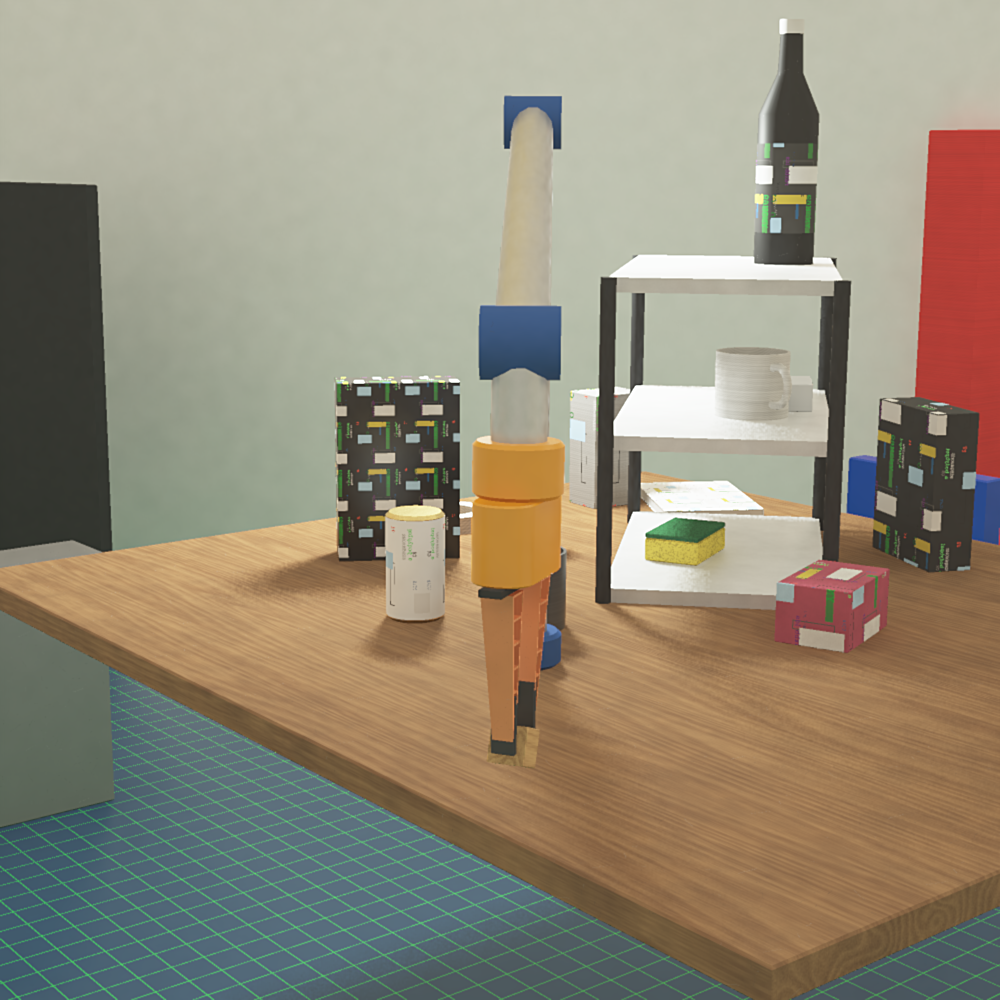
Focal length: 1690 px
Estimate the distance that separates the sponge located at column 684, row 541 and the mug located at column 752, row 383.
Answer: 0.7 feet
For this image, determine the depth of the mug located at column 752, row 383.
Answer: 6.7 feet
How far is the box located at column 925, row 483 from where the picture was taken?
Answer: 7.0 feet
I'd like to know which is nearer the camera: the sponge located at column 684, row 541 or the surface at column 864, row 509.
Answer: the sponge located at column 684, row 541
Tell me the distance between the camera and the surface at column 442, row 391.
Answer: 7.0 feet
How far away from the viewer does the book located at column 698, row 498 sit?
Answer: 8.2 feet
